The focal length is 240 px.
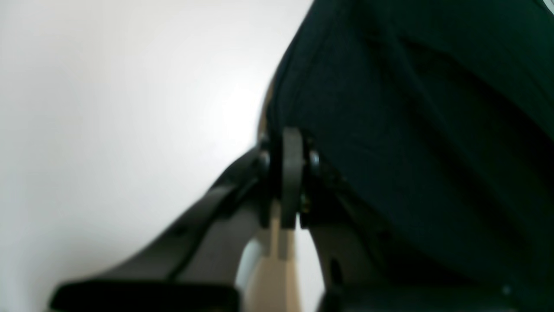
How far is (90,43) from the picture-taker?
107mm

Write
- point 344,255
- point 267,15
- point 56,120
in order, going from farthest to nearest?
1. point 267,15
2. point 56,120
3. point 344,255

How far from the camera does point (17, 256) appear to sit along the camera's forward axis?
85mm

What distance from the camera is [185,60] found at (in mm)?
118

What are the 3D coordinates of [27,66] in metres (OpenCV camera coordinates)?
(-0.109, -0.040, 0.098)

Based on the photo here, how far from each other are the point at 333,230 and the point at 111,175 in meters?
0.094

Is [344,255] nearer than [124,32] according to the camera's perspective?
Yes

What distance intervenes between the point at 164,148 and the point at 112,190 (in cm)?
2.7

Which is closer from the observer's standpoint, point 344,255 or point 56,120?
point 344,255

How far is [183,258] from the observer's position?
0.053 meters

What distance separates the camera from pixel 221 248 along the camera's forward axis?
0.234ft

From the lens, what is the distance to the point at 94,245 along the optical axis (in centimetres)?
9.3

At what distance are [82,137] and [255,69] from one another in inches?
3.42

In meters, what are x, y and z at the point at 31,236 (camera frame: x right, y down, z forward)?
(-0.096, 0.030, 0.088)

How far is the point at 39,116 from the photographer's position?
0.316ft

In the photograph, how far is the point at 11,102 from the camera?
94 mm

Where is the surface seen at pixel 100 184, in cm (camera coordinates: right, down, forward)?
(-7.6, 1.1, 9.8)

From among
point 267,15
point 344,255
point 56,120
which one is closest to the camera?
point 344,255

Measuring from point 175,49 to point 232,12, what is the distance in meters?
0.040

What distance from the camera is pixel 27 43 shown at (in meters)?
0.100

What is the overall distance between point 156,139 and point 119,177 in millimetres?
22

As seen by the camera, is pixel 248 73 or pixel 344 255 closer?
pixel 344 255

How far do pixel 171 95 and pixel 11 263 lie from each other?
0.089m
